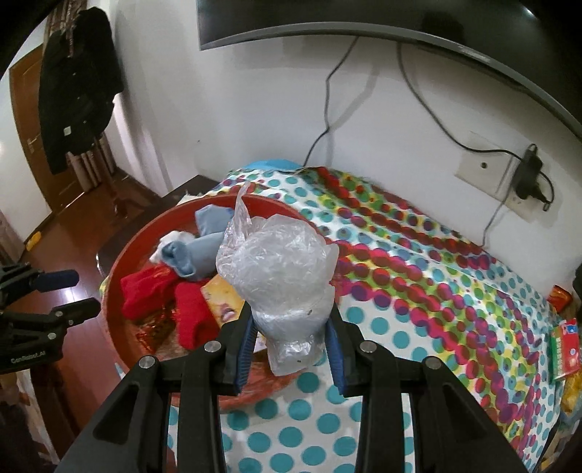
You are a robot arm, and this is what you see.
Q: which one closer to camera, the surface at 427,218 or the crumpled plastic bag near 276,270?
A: That would be the crumpled plastic bag near 276,270.
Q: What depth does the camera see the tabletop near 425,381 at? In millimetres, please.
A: It's roughly 55 mm from the lens.
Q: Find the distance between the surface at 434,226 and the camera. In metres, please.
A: Roughly 0.355 m from the viewpoint.
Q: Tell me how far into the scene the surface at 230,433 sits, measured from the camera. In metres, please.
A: That's 0.167 m.
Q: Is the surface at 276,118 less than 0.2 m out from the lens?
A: No.
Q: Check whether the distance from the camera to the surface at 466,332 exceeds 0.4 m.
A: No.
